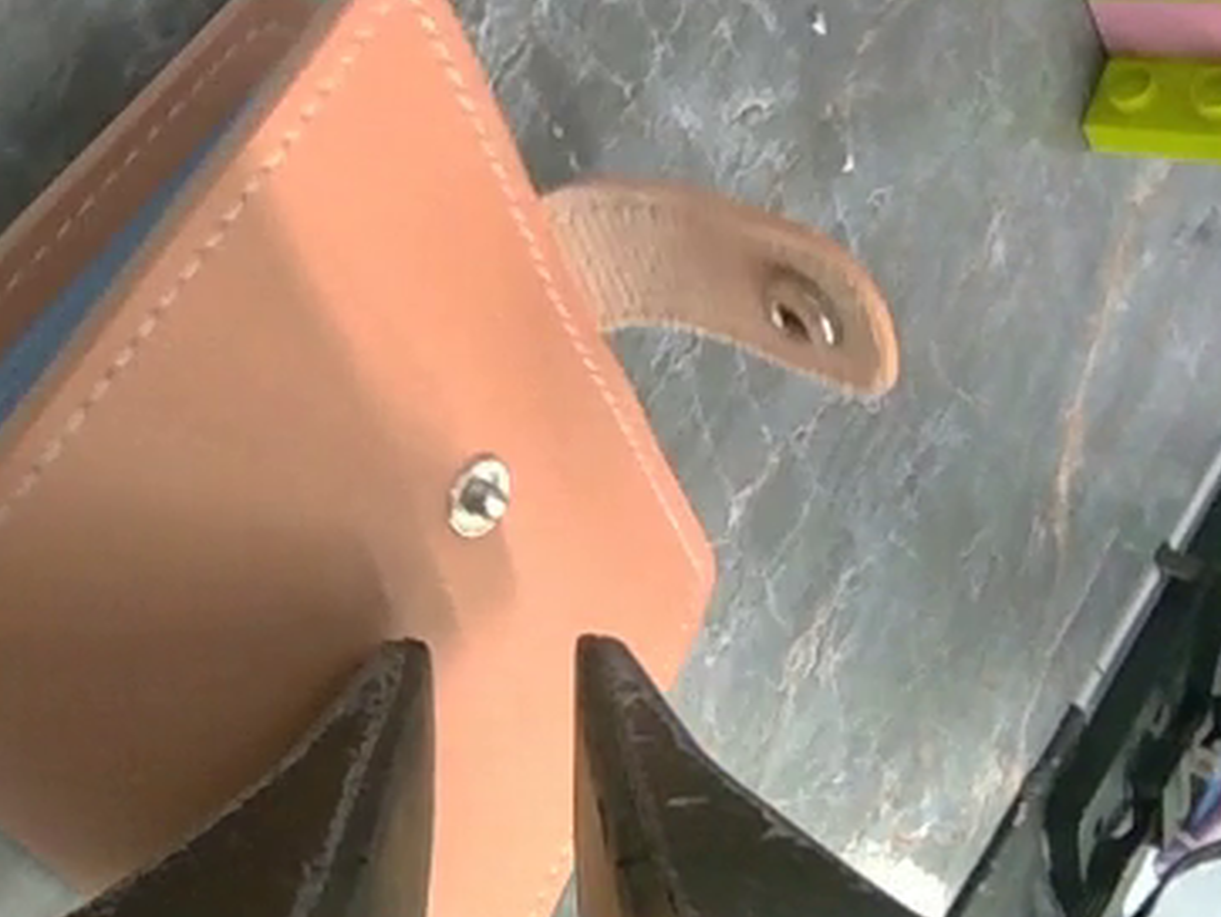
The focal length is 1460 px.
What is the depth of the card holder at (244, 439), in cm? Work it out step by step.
Physical span: about 7.4 cm
Edges: (55, 866), (527, 180)
Span in the image = sqrt((527 - 55)^2 + (866 - 180)^2) = 833 px
Depth = focal length * physical span / span in the image = 1460 * 7.4 / 833 = 13.0 cm
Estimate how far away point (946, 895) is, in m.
0.33
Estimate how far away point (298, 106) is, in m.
0.12
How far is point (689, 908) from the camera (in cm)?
7.7
